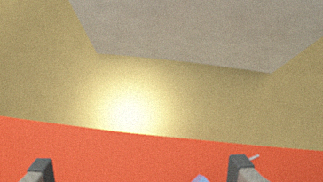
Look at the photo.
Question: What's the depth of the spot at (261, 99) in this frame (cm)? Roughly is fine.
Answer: Roughly 113 centimeters

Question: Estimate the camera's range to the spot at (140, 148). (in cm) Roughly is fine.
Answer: Roughly 36 centimeters

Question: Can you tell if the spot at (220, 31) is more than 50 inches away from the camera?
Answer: No

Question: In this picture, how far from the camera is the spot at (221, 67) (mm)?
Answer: Roughly 1156 millimeters

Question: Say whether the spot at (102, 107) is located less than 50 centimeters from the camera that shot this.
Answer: No

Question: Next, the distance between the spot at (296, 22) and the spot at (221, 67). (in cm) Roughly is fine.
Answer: Roughly 47 centimeters

